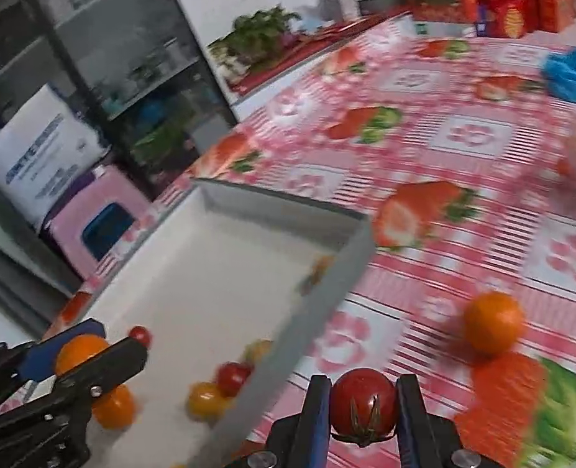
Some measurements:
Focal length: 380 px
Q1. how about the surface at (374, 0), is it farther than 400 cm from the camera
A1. No.

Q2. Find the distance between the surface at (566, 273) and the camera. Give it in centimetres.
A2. 19.8 cm.

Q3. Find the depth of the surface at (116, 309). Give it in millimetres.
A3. 346 mm.

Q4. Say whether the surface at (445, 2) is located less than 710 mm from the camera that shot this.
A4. No.

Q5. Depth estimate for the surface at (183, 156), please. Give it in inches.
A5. 61.9 in.

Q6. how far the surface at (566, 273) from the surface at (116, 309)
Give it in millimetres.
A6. 383 mm.

